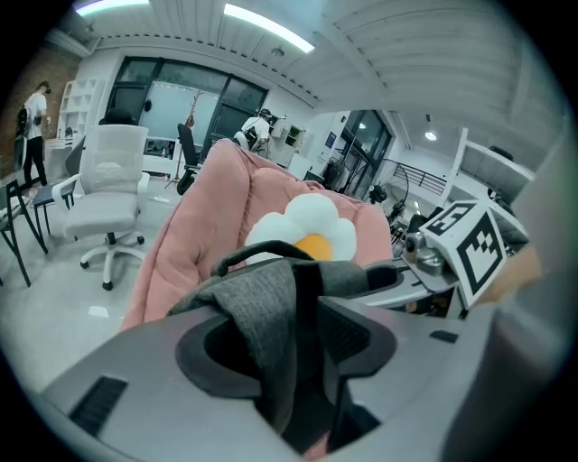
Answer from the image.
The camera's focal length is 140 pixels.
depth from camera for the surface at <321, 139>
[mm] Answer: 3451
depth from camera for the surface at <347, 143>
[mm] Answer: 4257
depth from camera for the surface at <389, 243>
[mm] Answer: 430
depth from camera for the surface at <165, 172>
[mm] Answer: 2173
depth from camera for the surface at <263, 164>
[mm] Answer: 387
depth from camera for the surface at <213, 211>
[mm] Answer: 260
